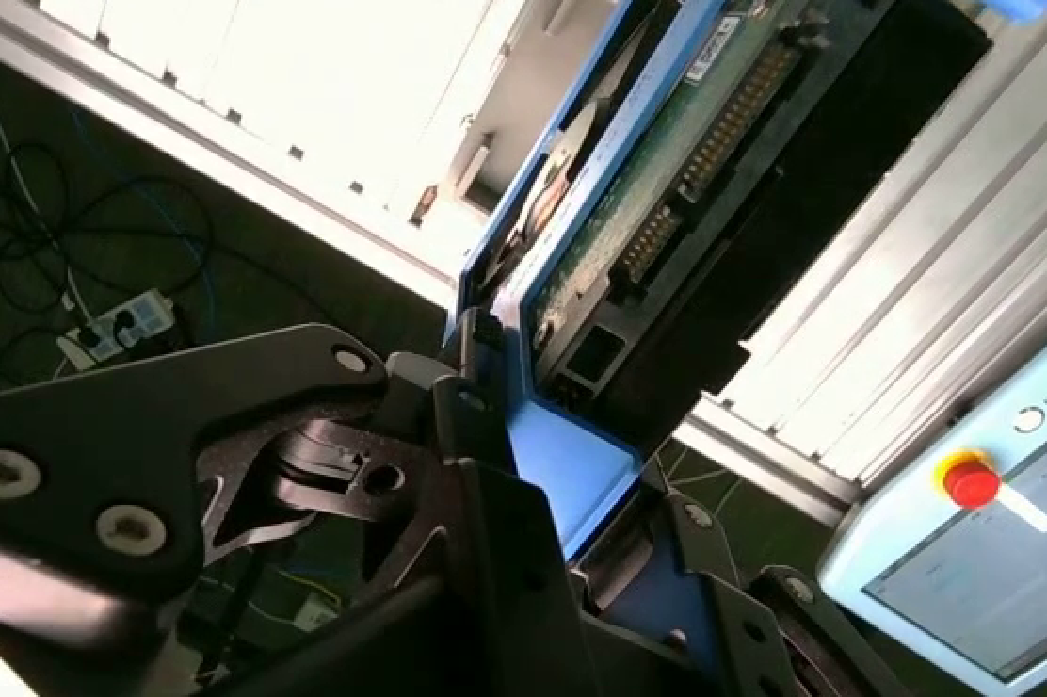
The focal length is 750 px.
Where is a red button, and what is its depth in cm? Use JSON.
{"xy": [970, 483], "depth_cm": 46.1}
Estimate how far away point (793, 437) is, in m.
0.51
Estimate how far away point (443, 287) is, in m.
0.47
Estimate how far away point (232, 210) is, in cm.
128.0
